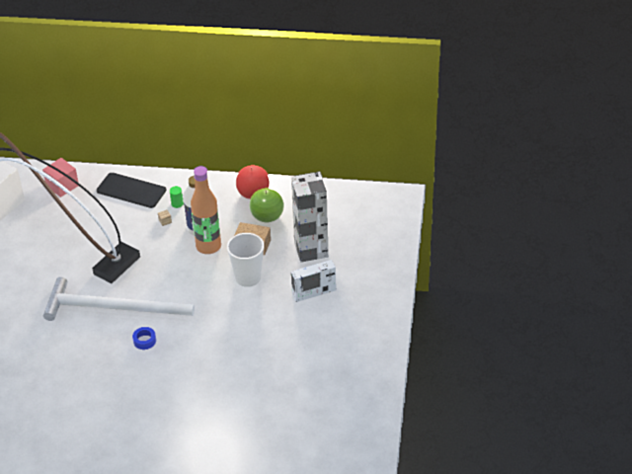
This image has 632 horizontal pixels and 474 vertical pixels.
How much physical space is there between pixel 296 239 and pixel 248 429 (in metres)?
0.516

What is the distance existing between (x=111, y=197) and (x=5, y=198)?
0.816ft

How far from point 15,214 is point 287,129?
78.4 centimetres

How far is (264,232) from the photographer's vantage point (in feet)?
10.425

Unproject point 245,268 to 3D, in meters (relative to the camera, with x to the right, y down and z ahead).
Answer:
(-0.156, 0.069, 3.061)

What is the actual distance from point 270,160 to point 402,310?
0.869 m

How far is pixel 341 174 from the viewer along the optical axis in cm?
377.7

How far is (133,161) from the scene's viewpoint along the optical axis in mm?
3838

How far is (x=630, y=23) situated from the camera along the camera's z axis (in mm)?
4974

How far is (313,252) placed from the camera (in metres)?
3.153

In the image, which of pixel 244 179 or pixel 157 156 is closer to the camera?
pixel 244 179

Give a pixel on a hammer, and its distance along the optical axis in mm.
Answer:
(109, 303), 3061 mm

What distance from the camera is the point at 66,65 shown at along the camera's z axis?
3627 millimetres

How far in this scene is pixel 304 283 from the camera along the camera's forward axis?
9.998 ft

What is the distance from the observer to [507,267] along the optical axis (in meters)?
4.122

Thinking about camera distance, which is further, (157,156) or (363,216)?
(157,156)

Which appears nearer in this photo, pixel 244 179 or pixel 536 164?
pixel 244 179

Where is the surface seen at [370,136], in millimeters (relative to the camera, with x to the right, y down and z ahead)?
(145, -266, 3670)
